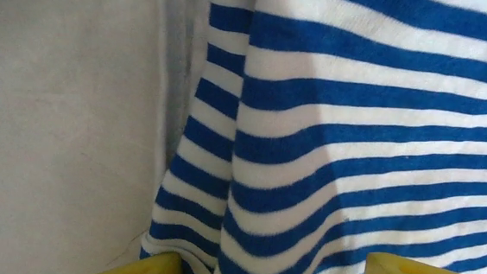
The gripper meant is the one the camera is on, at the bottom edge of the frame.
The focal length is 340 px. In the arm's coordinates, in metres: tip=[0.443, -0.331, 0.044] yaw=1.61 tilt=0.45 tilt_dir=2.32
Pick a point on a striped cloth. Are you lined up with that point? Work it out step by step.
Striped cloth: pixel (371, 113)
Spot straight below the gripper: (274, 271)
Offset right in the image ≈ 0.028 m
Offset up in the image ≈ 0.042 m
Image right, in the arm's axes = (cos(yaw), sin(yaw)) = (cos(1.61), sin(1.61)) = (-0.039, 0.999)
Image up, in the arm's axes = (-sin(yaw), cos(yaw)) = (-0.999, -0.039)
Move = offset right × image right + offset up × image up = 0.028 × (-0.039, 0.999) + 0.042 × (-0.999, -0.039) = (-0.043, 0.026) m
Target = tip + move = (0.443, -0.331) + (-0.043, 0.026) = (0.400, -0.305) m
Length of the move = √((-0.043)² + 0.026²) = 0.050 m
Lined up (within 0.02 m)? 0.050 ≥ 0.02, so no
